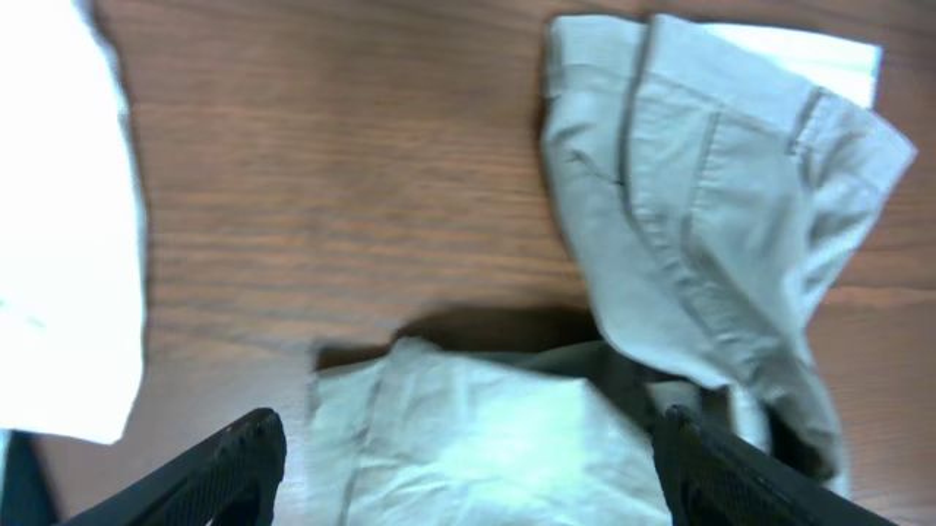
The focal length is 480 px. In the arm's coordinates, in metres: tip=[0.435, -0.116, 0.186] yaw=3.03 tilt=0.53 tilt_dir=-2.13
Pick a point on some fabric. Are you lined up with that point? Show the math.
Fabric: pixel (73, 216)
Where the gripper would land: (389, 324)
Gap right in the picture ≈ -0.160 m
Gap up in the picture ≈ 0.057 m
Picture right, in the arm's axes = (cos(yaw), sin(yaw)) = (cos(3.03), sin(3.03)) = (-0.994, 0.111)
Picture up, in the arm's axes = (-sin(yaw), cos(yaw)) = (-0.111, -0.994)
Move = gap right × picture right + gap up × picture up = -0.160 × (-0.994, 0.111) + 0.057 × (-0.111, -0.994) = (0.153, -0.074) m
New position = tip + move = (0.435, -0.116) + (0.153, -0.074) = (0.588, -0.190) m
Length of the move = √(0.153² + (-0.074)²) = 0.170 m
Lined up (within 0.02 m)? 0.170 ≥ 0.02, so no
